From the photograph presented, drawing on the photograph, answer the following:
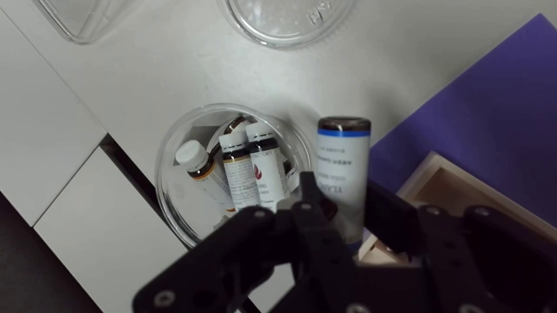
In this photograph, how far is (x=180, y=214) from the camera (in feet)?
0.905

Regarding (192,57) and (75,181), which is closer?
(192,57)

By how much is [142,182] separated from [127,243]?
0.074 m

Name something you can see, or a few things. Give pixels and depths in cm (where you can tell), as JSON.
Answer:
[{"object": "clear round glass box", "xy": [159, 178]}, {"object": "small white bottle", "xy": [344, 161], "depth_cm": 13.9}, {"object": "beige tray", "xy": [435, 162], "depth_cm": 23.0}, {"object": "purple sheet", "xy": [492, 95], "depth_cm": 23.7}, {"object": "clear round lid", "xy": [287, 36]}]

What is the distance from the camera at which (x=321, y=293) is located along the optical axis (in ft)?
0.250

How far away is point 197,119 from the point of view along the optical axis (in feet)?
0.792

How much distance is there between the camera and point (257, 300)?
327 millimetres

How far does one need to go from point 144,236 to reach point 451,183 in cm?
31.1

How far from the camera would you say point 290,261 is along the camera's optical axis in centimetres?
12.5

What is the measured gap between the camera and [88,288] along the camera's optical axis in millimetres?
394

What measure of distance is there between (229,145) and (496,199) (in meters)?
0.198

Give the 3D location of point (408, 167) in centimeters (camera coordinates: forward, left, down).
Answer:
(26.2, -10.5, 0.7)

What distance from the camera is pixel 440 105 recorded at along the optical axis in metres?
0.248

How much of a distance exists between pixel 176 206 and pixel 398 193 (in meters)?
0.183

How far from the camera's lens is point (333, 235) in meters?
0.101

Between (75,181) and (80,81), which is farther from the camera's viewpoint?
(75,181)

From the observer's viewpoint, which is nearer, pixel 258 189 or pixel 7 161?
pixel 258 189

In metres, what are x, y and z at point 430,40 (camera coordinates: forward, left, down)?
(0.243, -0.114, -0.090)
